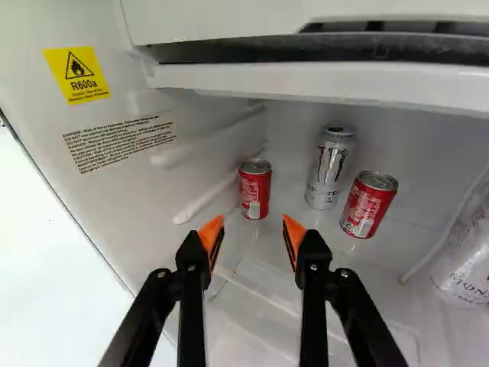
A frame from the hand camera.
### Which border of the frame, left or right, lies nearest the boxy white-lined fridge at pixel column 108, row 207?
left

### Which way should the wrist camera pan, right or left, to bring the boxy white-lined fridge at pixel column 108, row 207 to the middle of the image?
left

